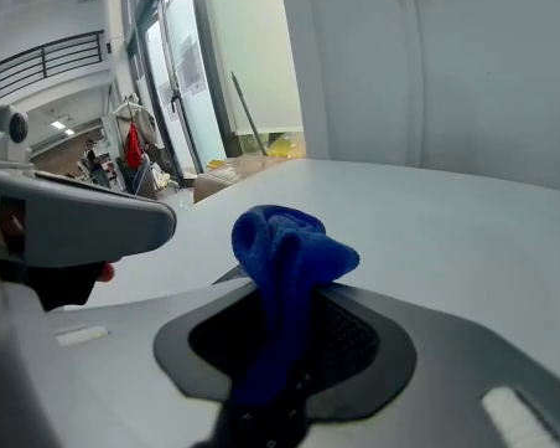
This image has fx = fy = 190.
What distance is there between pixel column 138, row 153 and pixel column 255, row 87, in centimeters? 214.7 centimetres
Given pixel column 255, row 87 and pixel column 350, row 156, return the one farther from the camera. Pixel column 255, row 87
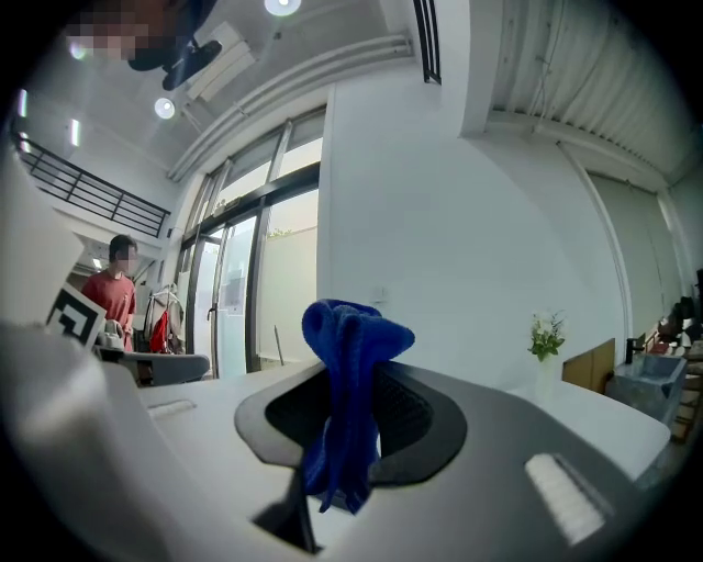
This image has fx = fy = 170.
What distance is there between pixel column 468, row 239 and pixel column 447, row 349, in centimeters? 60.0 centimetres
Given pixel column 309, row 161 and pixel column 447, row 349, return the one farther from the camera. Pixel column 309, row 161
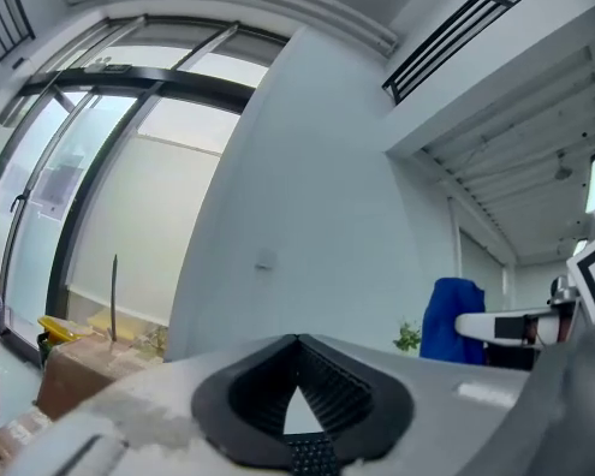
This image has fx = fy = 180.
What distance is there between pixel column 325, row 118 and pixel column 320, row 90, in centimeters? 38.3 centimetres
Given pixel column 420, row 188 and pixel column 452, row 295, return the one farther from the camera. Pixel column 420, row 188
